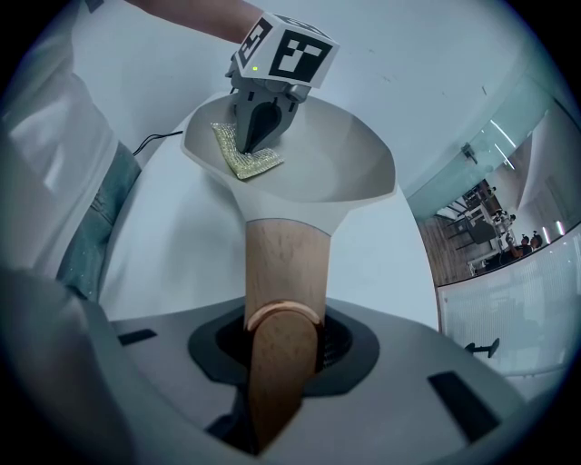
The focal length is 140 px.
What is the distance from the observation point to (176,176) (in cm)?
18.7

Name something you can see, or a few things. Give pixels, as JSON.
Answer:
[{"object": "handle", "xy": [286, 264]}]

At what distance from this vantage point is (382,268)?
0.179 m

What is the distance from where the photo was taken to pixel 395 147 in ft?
2.200

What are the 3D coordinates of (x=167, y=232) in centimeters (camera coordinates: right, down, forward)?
(-16.3, 0.5, 14.8)

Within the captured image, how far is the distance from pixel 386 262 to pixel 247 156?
0.278m

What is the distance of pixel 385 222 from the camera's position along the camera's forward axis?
0.217m

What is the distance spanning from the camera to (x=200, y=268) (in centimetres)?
13.8

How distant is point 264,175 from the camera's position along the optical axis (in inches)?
8.37

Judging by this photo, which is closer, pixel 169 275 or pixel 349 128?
pixel 169 275

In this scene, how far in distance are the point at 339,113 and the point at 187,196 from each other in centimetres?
32.7

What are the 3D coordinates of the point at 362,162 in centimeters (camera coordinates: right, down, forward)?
(13.8, -12.7, 22.7)

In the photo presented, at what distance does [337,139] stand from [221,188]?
0.250m

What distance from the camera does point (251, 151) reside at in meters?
0.205

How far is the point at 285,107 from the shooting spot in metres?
0.156

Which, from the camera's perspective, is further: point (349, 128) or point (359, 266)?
point (349, 128)

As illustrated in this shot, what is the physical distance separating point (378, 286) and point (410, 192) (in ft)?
4.674

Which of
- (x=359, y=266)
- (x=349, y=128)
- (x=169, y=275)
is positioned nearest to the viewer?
(x=169, y=275)
